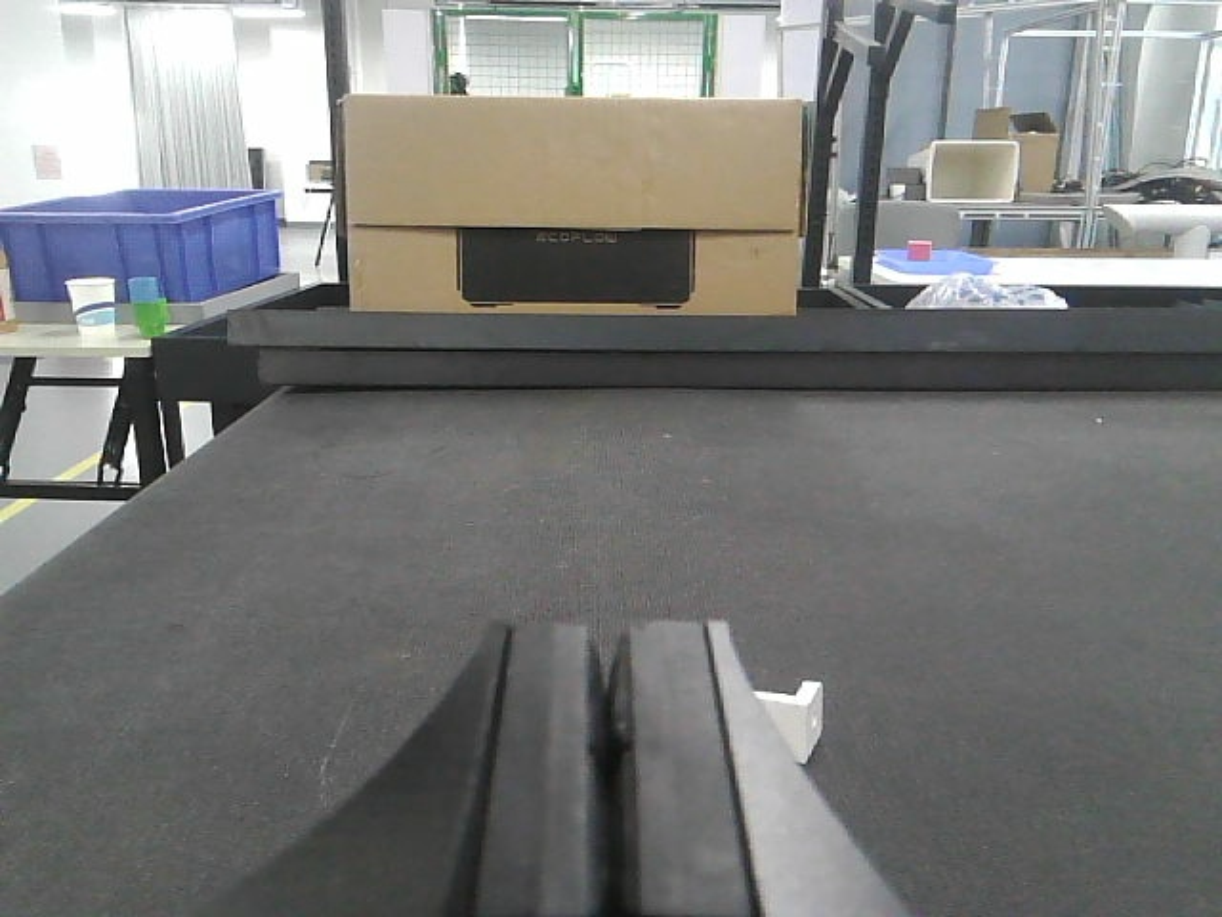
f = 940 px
Give the 3D distance separating the blue bin at (210,243) and the cardboard box at (499,205). In cm, please. Roughly is fine. Write numbers in words.
eighty-two centimetres
I'm about to grab the cardboard box at (499,205). How wide is it, in cm? Roughly is fine. Write numbers in words.
twenty-one centimetres
what length is the cardboard box at (499,205)
In cm, please. Roughly is fine. Write numbers in words.
forty-five centimetres
